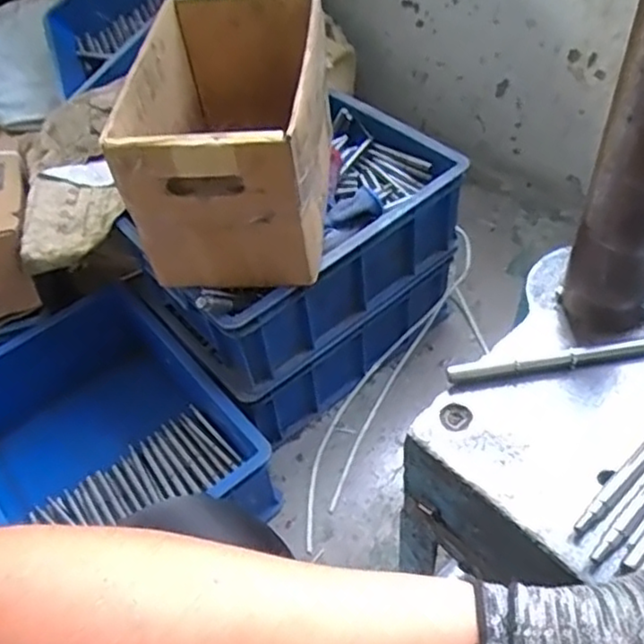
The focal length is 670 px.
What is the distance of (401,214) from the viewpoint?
2.731 feet

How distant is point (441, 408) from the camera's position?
463 millimetres

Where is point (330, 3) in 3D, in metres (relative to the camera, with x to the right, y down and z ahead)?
(0.017, -0.667, 1.390)

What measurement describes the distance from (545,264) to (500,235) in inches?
25.56

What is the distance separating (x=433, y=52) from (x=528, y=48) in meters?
0.20

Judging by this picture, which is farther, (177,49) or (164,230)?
(177,49)

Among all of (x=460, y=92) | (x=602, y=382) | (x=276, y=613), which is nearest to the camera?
(x=276, y=613)

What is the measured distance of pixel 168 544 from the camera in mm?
303

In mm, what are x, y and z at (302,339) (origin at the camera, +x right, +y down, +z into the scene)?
(-25, 21, 843)

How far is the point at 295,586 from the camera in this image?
0.28 m

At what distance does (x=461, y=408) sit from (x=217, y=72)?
0.62 meters

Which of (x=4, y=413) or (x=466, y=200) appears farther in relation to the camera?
(x=466, y=200)

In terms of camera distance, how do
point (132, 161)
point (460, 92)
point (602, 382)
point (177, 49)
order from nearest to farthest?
1. point (602, 382)
2. point (132, 161)
3. point (177, 49)
4. point (460, 92)

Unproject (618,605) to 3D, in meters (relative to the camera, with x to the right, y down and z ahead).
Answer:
(0.110, 0.105, 0.248)

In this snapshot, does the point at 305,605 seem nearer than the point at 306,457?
Yes

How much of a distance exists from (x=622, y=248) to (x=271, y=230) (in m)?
0.36

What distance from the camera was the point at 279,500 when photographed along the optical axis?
0.89 meters

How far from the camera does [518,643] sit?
248 millimetres

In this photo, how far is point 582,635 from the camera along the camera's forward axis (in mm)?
243

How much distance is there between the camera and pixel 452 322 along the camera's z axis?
3.457ft

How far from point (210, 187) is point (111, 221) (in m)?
0.27

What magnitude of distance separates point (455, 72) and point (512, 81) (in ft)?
0.38

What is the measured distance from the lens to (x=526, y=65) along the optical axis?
1130 millimetres
